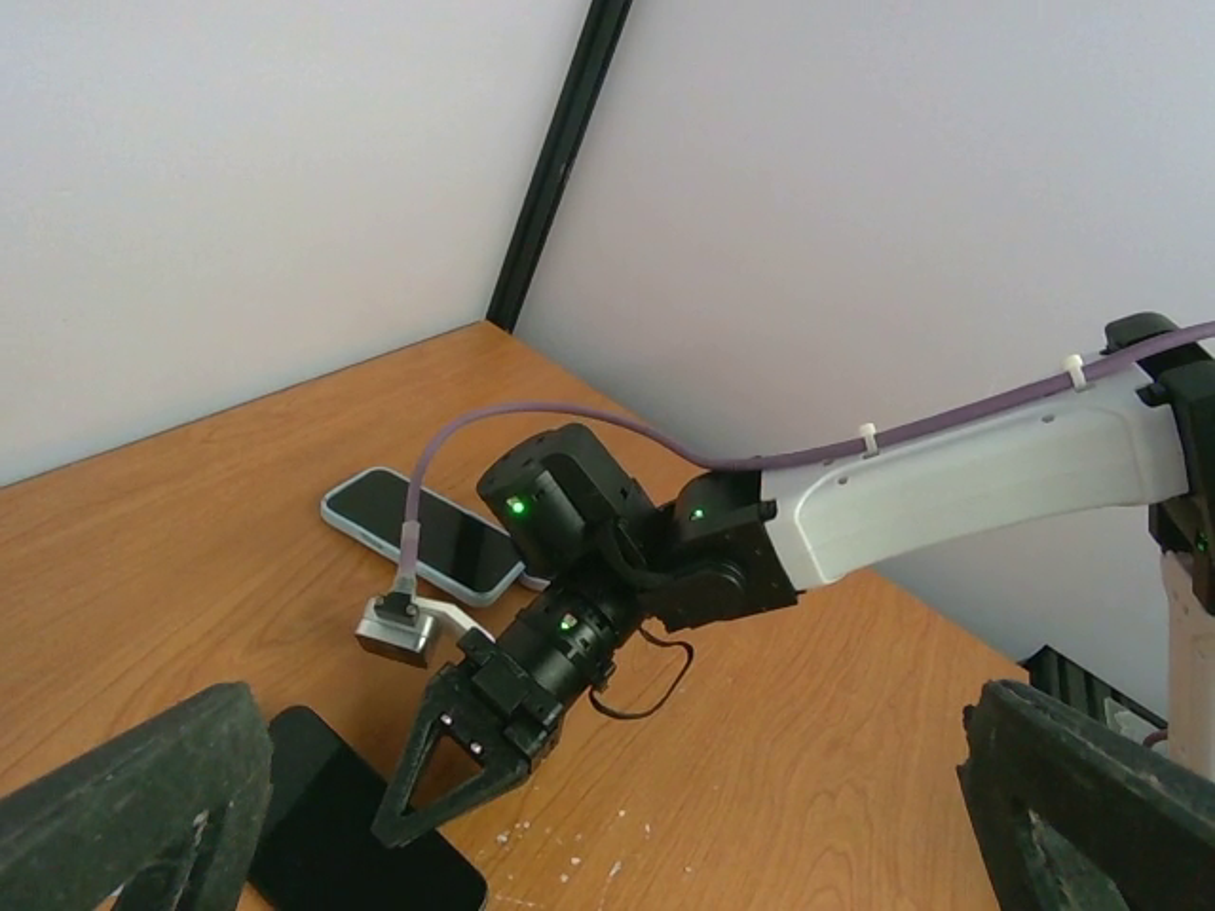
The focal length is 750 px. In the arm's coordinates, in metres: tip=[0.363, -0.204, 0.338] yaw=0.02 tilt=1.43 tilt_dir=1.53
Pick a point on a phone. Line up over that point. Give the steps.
Phone: at (317, 862)
Spot straight below the gripper: below the image
Gap right in the image ~ -0.033 m
Gap up in the image ~ 0.134 m
Image right, in the arm's axes = (cos(yaw), sin(yaw)) = (cos(0.02), sin(0.02)) = (1.000, 0.020)
Image up, in the arm's axes = (-sin(yaw), cos(yaw)) = (-0.020, 1.000)
Move = gap right * image right + gap up * image up = -0.033 * (1.000, 0.020) + 0.134 * (-0.020, 1.000) = (-0.036, 0.133) m
New position = tip + move = (0.363, -0.204) + (-0.036, 0.133) = (0.327, -0.071) m
Distance to move = sqrt((-0.036)**2 + 0.133**2) = 0.138 m
Lined up before moving (within 0.02 m)? 0.138 >= 0.02, so no
